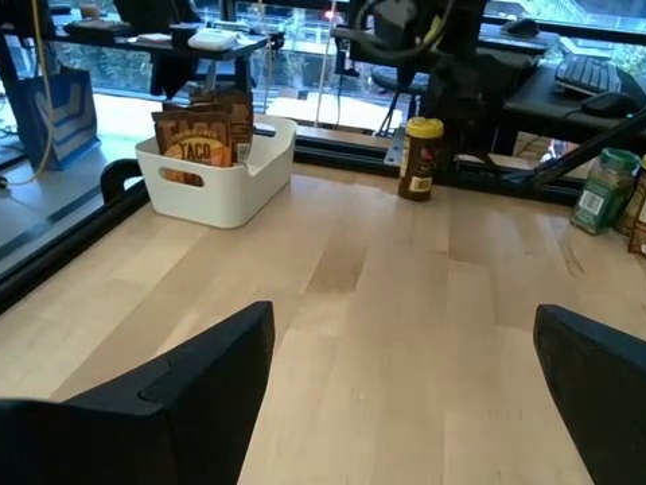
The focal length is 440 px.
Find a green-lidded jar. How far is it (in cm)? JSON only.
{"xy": [608, 187], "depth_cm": 54.9}
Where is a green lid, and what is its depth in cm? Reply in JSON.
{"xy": [617, 159], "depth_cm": 53.8}
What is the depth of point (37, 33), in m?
1.872
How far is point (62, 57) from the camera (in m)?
2.565
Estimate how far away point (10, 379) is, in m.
0.320
